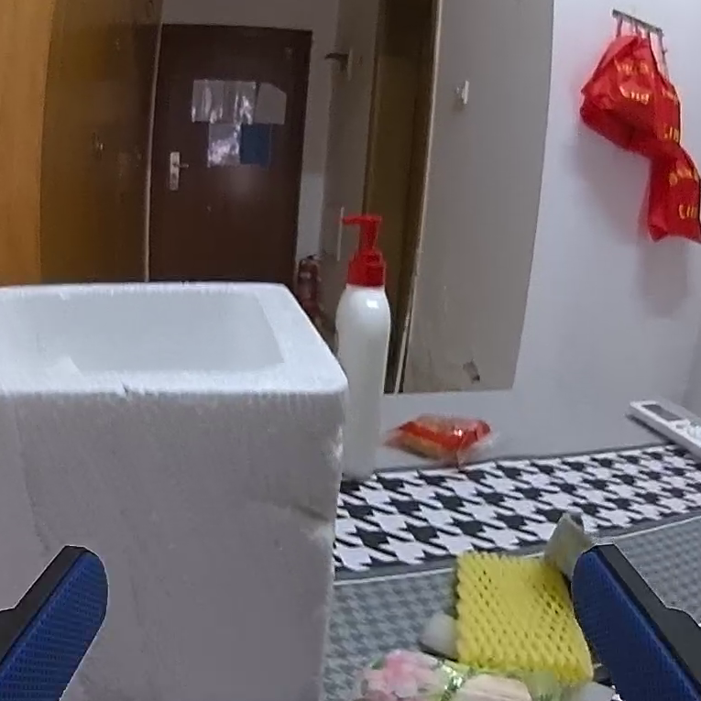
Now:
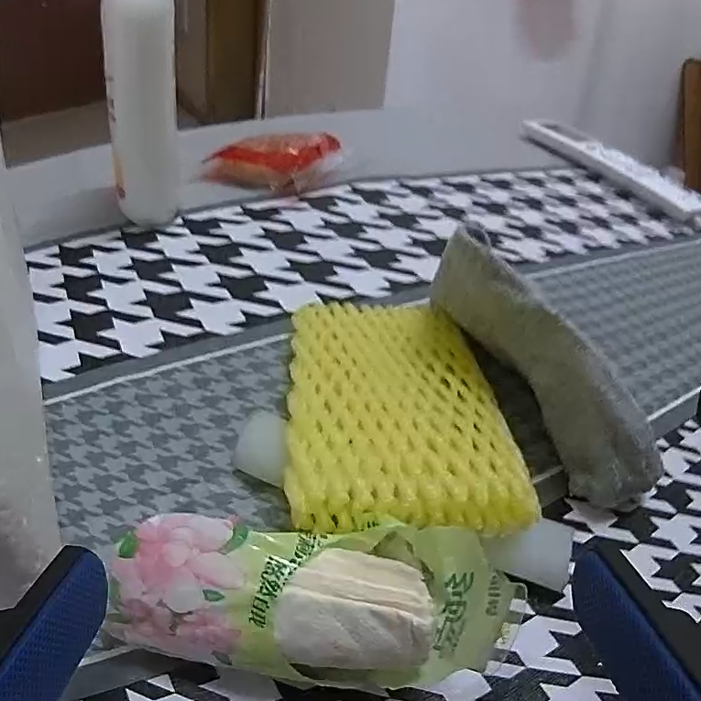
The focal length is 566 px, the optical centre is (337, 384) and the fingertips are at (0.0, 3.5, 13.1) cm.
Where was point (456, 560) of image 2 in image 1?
[545, 688]
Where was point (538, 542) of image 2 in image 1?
[590, 693]
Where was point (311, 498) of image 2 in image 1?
[472, 653]
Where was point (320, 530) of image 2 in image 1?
[477, 666]
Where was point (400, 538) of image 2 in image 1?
[517, 675]
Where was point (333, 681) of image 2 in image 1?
out of view
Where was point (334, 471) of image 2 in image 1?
[484, 642]
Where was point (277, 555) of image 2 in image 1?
[457, 674]
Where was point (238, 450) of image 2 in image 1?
[423, 633]
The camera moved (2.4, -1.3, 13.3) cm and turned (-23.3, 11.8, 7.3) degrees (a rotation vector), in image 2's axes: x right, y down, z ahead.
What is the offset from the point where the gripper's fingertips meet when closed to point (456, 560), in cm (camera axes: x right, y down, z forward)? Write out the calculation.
Match in image 1: (545, 688)
Lens distortion: too large to triangulate
Estimated depth ≈ 11.6 cm
Right of the camera ≈ 2.6 cm
Down from the camera ≈ 3.8 cm
Offset = (right, down, depth) - fingertips = (2.6, 3.8, 11.6) - (0.0, 3.5, 13.1) = (2.6, 0.3, -1.5) cm
Is that point where the fingertips would close? maybe
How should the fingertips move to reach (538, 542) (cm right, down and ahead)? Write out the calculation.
Match in image 1: (590, 693)
Lens distortion: too large to triangulate
Estimated depth ≈ 15.0 cm
Right of the camera ≈ 5.7 cm
Down from the camera ≈ 4.5 cm
Offset = (right, down, depth) - fingertips = (5.7, 4.5, 15.0) - (0.0, 3.5, 13.1) = (5.7, 1.0, 1.9) cm
Is that point where the fingertips would close? no
